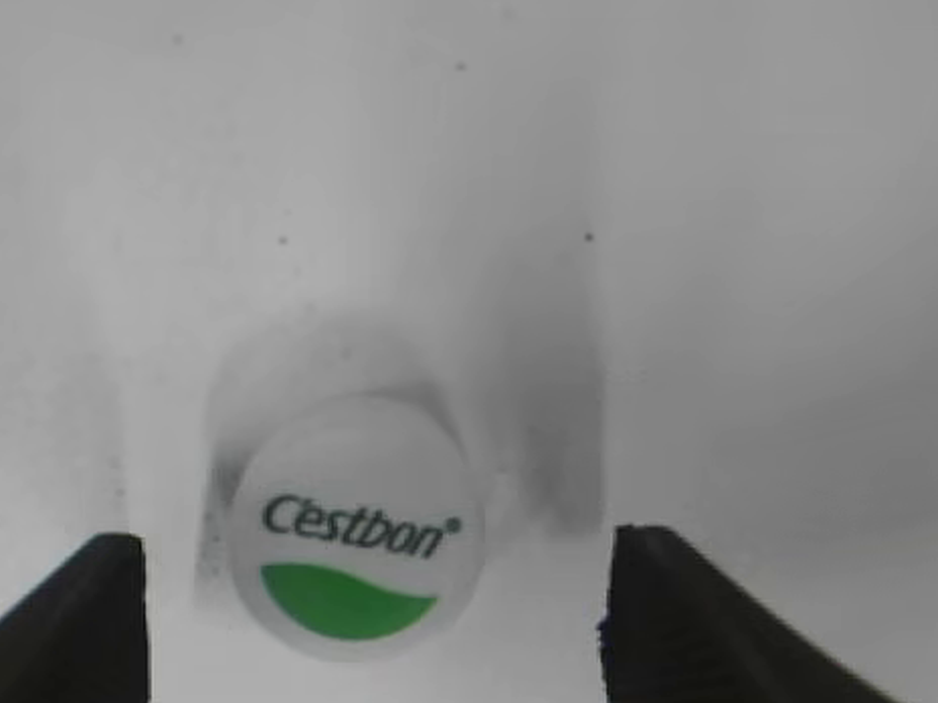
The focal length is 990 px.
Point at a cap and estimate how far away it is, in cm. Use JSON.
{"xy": [352, 528], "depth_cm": 10.9}
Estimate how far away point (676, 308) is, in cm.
11.2
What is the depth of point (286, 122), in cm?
10.7
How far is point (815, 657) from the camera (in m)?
0.089
